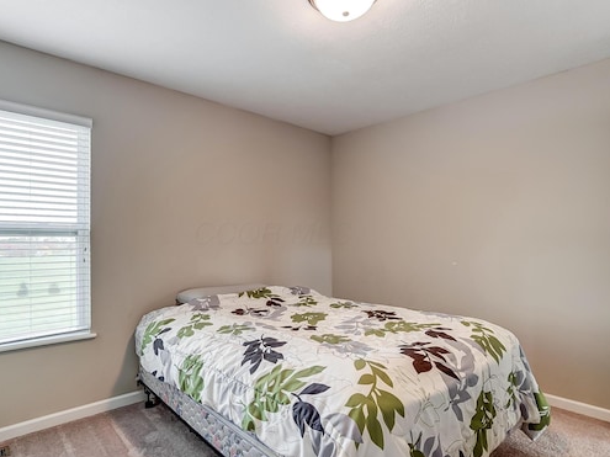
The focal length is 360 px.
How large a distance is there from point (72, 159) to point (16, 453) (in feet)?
5.89

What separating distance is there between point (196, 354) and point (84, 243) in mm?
1214

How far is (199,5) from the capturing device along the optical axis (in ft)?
6.08

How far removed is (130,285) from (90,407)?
0.86 meters

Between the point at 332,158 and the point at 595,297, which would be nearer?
the point at 595,297

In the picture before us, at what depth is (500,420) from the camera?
179 centimetres

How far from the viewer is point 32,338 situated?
213 centimetres

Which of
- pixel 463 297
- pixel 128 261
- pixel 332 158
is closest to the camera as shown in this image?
pixel 128 261

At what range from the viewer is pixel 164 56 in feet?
7.68

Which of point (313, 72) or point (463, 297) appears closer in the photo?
point (313, 72)

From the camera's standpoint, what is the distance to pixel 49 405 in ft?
7.16

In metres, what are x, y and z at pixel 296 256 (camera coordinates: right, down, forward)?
(-0.11, 0.30, 3.85)

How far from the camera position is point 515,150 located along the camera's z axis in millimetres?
3020

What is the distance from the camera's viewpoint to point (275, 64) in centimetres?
252

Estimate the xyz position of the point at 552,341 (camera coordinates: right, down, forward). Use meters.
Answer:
(1.82, 0.84, 2.86)

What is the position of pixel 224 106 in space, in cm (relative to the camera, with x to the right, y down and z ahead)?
(-74, -111, 324)

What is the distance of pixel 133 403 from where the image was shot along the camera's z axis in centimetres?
254

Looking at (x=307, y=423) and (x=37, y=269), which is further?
(x=37, y=269)

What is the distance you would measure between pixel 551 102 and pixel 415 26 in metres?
1.40

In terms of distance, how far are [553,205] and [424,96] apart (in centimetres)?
130

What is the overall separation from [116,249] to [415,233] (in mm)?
2644

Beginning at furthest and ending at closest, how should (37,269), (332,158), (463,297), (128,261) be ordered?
1. (332,158)
2. (463,297)
3. (128,261)
4. (37,269)

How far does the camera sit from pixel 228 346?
1.80 meters
